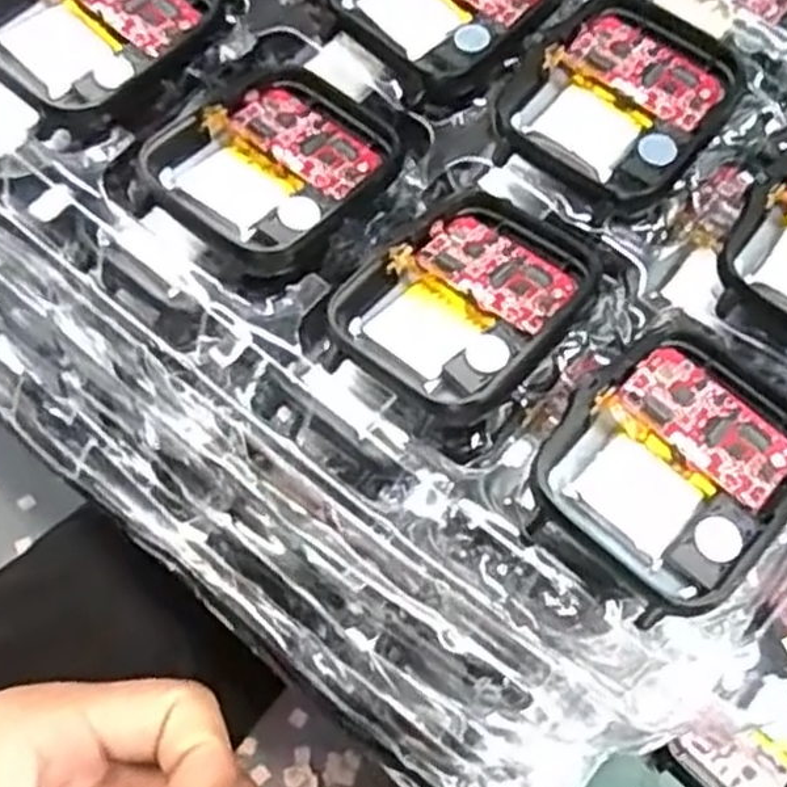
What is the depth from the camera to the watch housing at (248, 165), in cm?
18.2
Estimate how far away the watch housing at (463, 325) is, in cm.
17.1
